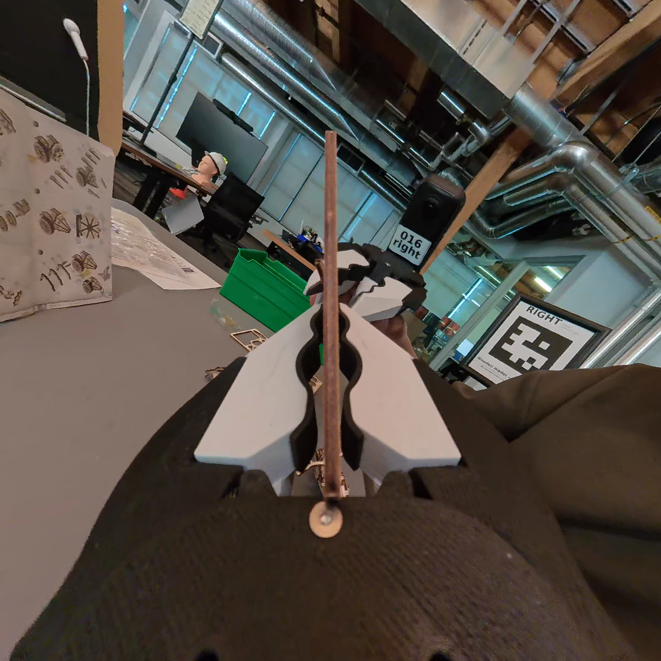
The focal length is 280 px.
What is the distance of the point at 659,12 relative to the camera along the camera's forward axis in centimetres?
159.7

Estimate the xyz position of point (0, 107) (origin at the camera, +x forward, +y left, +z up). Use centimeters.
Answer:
(19.1, 22.7, 15.3)

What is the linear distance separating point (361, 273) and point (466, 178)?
441.2 centimetres

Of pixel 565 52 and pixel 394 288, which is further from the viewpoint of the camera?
pixel 565 52

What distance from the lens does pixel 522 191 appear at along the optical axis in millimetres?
2667

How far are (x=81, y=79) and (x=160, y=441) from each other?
0.380 metres

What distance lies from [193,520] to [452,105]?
3.354 metres

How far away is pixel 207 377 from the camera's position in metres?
0.328

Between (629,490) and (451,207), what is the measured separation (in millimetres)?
298

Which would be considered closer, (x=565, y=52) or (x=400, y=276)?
(x=400, y=276)

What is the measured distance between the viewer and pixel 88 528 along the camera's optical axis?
0.154 m

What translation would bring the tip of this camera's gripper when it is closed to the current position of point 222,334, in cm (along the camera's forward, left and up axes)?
(28.4, 17.0, -2.1)

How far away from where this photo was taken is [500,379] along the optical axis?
33.54 inches

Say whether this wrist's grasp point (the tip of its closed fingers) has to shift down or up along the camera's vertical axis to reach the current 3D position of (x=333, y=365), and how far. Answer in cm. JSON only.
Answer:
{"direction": "down", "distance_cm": 2.5}

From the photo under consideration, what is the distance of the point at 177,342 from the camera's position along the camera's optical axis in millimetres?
349

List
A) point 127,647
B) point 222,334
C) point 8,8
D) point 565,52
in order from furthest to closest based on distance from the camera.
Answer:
point 565,52 > point 222,334 > point 8,8 > point 127,647

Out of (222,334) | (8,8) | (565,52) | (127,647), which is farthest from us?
(565,52)

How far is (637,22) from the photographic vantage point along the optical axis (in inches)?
69.84

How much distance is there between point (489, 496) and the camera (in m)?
0.058

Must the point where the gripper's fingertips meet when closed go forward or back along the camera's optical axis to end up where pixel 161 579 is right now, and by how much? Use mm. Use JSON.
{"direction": "back", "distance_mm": 110}

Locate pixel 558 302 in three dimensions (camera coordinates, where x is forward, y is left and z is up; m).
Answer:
(2.687, -2.210, 0.272)

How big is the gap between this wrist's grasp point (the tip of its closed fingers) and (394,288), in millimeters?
96

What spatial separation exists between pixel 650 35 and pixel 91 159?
3.000 meters

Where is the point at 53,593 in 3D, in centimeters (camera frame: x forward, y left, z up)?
(12.9, 12.9, -12.2)

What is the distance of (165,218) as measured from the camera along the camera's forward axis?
302.7 centimetres

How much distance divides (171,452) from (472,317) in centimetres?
429.1

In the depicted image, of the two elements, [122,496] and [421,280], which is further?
[421,280]
